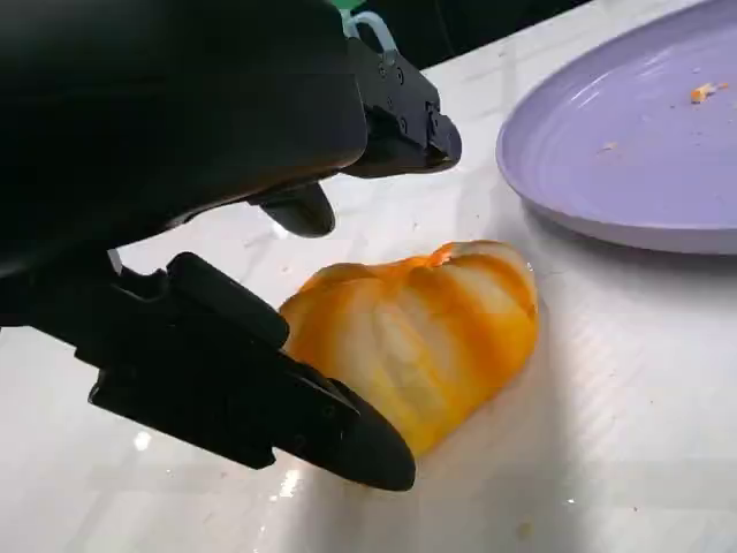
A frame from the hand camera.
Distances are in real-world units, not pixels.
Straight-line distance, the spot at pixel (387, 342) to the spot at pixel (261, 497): 9 centimetres.
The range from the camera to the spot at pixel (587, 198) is 20 centimetres.
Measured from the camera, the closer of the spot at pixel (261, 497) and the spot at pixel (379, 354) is the spot at pixel (379, 354).
